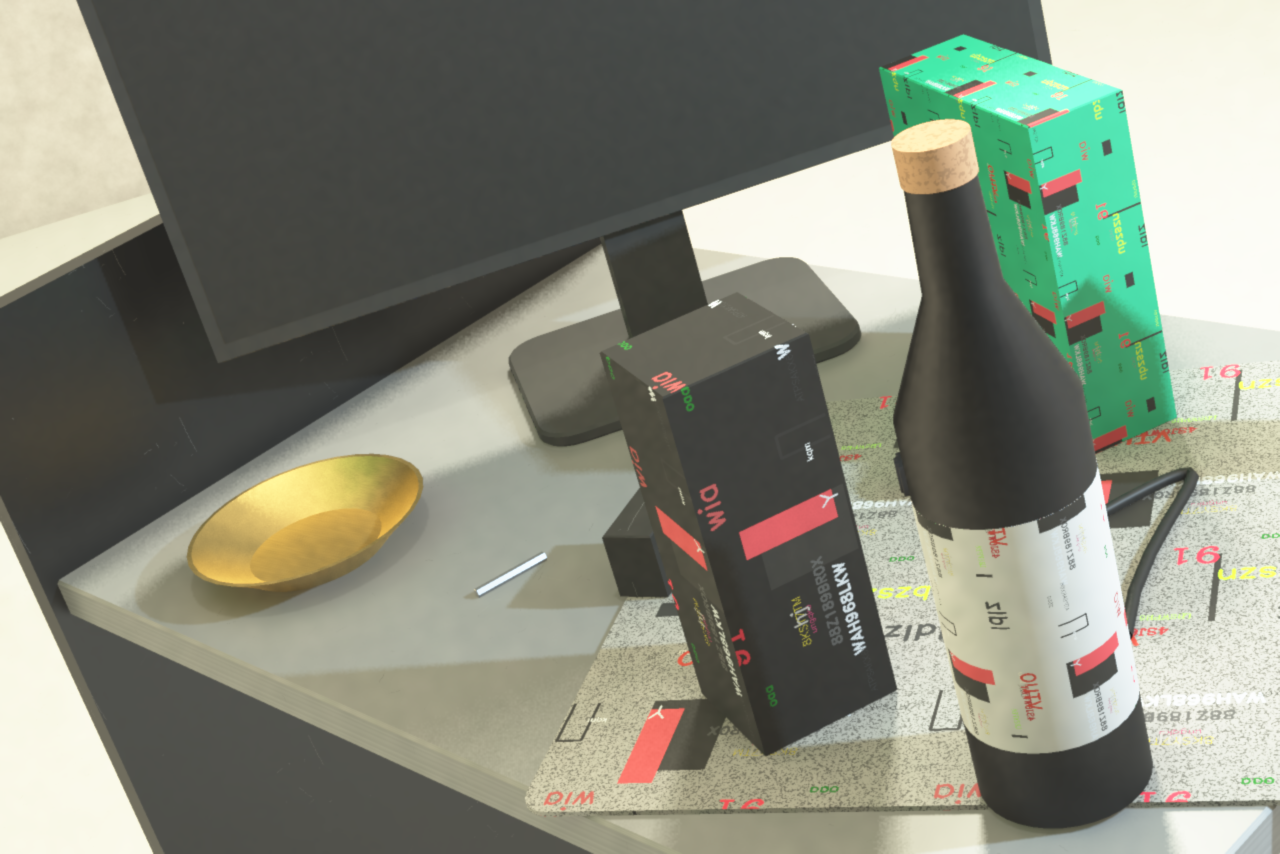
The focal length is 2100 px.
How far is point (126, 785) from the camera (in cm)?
142.8
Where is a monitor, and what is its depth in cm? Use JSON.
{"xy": [500, 151], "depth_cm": 132.7}
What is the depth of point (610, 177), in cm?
134.9
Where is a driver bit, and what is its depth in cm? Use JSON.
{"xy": [510, 574], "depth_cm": 119.9}
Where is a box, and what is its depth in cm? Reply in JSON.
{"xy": [1057, 214], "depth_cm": 108.7}
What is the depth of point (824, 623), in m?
0.973
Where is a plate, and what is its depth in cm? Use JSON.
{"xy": [306, 523], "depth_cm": 132.5}
